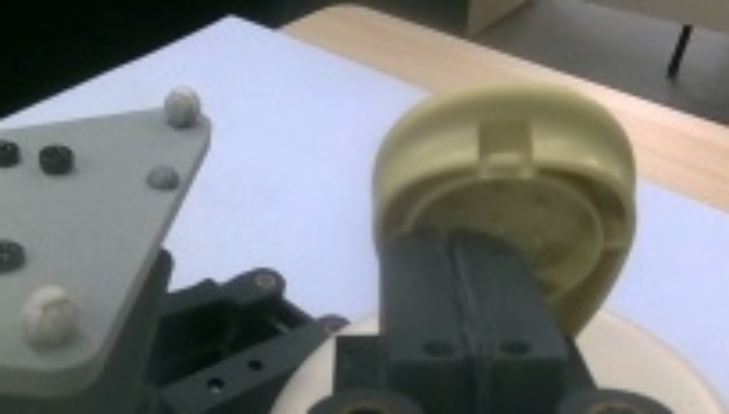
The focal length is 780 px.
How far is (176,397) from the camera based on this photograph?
0.482 feet

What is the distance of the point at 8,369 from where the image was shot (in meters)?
0.07

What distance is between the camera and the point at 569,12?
6.568 ft

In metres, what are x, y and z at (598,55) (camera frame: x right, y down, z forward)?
(0.546, -0.353, 1.821)

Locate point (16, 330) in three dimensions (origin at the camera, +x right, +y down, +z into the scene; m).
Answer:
(-0.034, 0.012, 0.076)

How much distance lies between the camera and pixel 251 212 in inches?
14.20

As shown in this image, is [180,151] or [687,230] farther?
[687,230]

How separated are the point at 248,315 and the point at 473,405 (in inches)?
4.05

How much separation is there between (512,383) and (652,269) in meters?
0.25

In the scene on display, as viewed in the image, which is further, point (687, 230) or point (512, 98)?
point (687, 230)

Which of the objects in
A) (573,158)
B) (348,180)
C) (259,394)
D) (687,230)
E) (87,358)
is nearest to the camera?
(87,358)

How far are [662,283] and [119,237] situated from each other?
0.839ft

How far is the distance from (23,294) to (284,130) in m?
0.34

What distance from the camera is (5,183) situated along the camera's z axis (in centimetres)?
9.7

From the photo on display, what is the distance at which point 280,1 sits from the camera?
97.8 centimetres

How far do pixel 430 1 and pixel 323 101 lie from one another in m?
0.83

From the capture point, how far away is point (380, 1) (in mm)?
1124

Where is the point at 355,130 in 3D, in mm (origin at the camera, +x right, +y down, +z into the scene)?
(-4, -40, 410)

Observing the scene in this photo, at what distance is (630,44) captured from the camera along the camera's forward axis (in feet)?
6.06

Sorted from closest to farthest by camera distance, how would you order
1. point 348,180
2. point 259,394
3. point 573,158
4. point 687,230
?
point 573,158
point 259,394
point 687,230
point 348,180

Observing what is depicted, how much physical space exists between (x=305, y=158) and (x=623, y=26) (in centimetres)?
171.4

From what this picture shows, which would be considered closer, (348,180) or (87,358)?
(87,358)

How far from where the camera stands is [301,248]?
0.34m
